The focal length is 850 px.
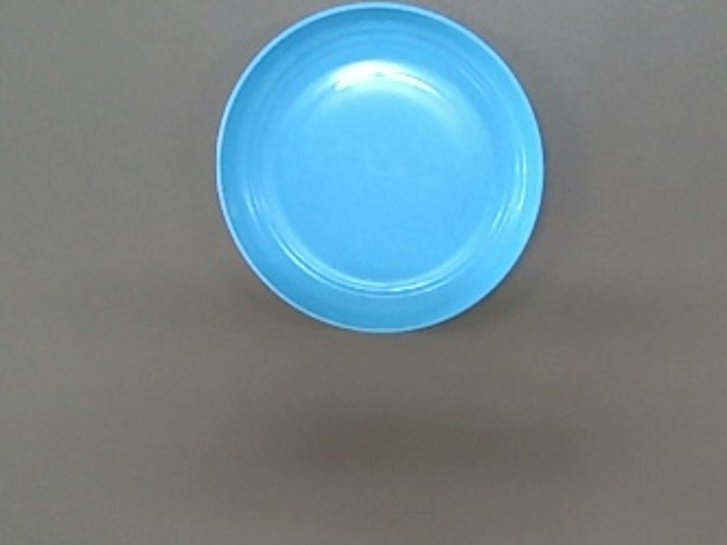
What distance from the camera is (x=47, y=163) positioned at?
560 mm

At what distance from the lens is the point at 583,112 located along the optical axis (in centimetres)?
52.0

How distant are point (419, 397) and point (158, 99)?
9.95 inches

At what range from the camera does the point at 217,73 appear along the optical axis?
538 millimetres

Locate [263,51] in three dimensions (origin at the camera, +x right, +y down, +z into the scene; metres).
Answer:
(-0.057, -0.128, 0.507)

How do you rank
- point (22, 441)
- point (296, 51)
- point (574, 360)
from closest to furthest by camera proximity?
point (296, 51) → point (574, 360) → point (22, 441)

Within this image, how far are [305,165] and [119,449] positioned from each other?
0.786 ft

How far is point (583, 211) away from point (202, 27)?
26.1cm

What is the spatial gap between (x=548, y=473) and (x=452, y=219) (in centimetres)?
18.8

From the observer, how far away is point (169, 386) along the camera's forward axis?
0.582 m

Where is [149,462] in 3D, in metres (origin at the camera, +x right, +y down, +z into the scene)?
(-0.148, 0.133, 0.595)

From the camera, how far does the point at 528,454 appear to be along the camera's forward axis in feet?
1.860

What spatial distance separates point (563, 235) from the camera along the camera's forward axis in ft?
1.760

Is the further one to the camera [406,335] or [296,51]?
[406,335]

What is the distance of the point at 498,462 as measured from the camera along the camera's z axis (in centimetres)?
57.1

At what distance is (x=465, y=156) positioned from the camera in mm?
526

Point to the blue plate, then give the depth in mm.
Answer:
[379,165], 533 mm

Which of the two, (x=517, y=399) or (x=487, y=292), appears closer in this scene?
(x=487, y=292)
